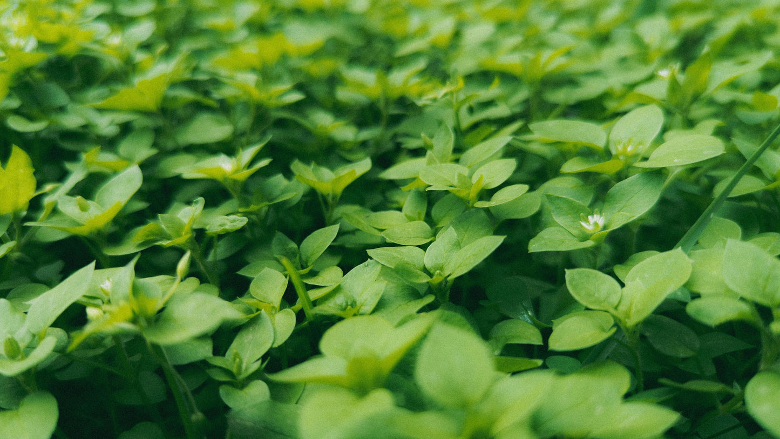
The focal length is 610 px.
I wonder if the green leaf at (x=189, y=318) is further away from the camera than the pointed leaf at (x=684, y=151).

No.

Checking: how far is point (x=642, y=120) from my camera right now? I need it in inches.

Looks like 5.8 in.

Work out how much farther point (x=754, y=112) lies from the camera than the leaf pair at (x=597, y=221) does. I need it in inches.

Something like 1.5 in.

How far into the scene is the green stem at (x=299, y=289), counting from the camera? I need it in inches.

Approximately 4.8 in.

